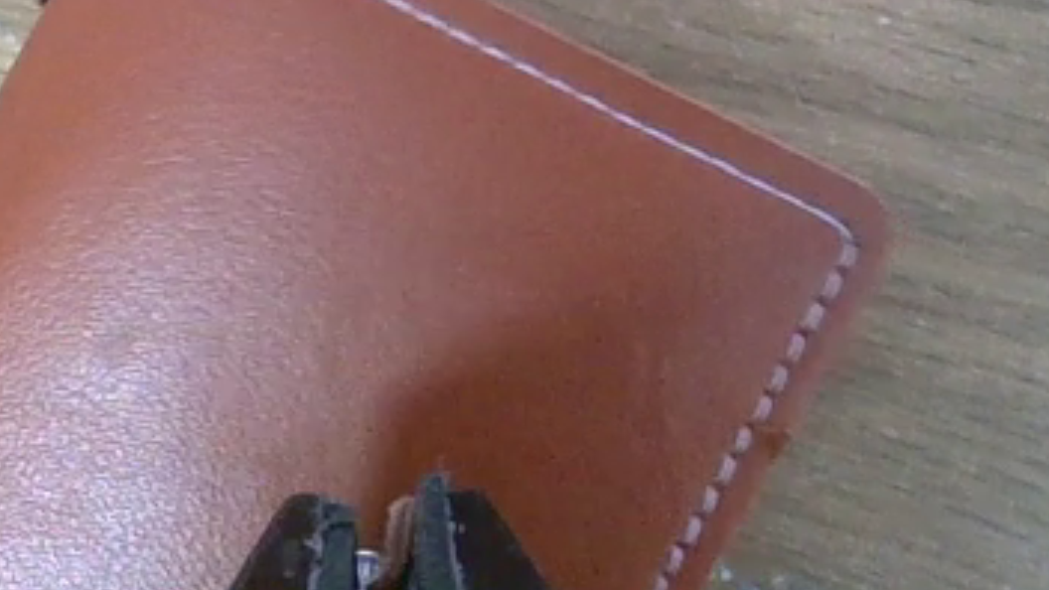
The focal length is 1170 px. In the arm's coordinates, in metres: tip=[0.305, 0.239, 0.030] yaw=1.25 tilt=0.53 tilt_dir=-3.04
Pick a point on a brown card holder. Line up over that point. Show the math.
Brown card holder: at (296, 219)
Spot straight below the gripper: (388, 557)
Error right in the picture ≈ -0.008 m
Error up in the picture ≈ 0.028 m
Picture right, in the arm's axes = (cos(yaw), sin(yaw)) = (cos(1.25), sin(1.25)) = (0.315, 0.949)
Picture up, in the arm's axes = (-sin(yaw), cos(yaw)) = (-0.949, 0.315)
Move = error right × picture right + error up × picture up = -0.008 × (0.315, 0.949) + 0.028 × (-0.949, 0.315) = (-0.029, 0.001) m
Goal = tip + move = (0.305, 0.239) + (-0.029, 0.001) = (0.276, 0.240) m
Length of the move = √((-0.029)² + 0.001²) = 0.029 m
Lined up already (within 0.02 m)? 0.029 ≥ 0.02, so no
